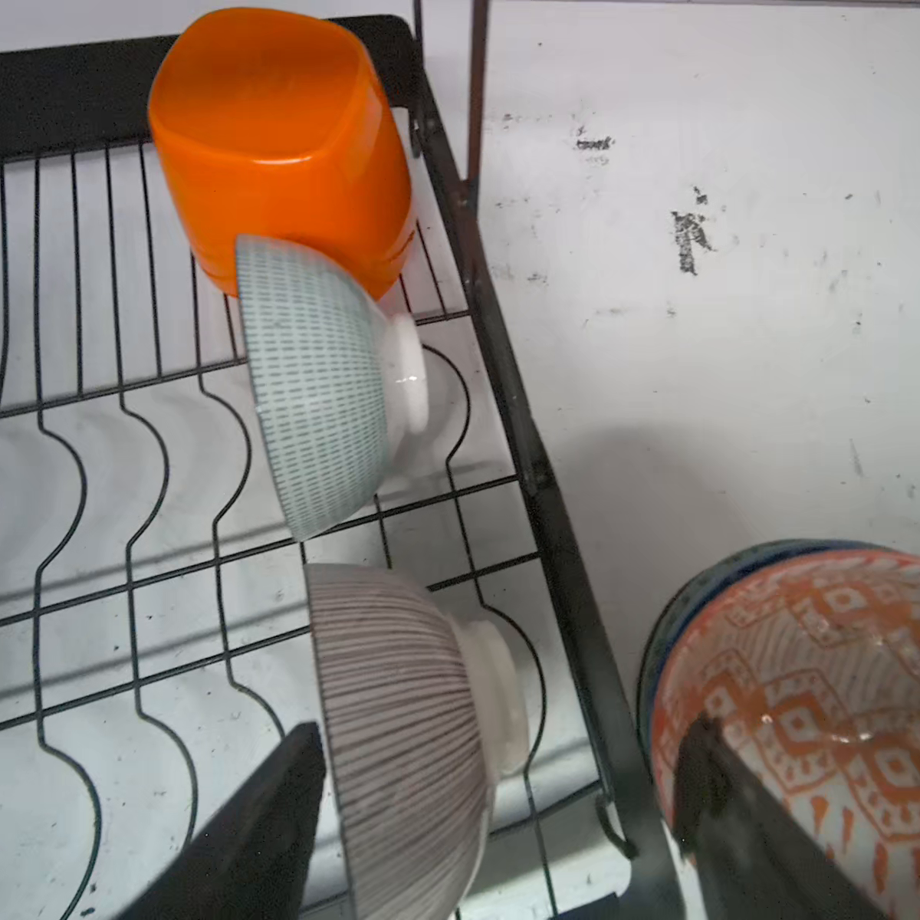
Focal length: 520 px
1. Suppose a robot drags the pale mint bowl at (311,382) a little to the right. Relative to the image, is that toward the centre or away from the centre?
toward the centre
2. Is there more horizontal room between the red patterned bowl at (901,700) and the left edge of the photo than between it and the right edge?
yes
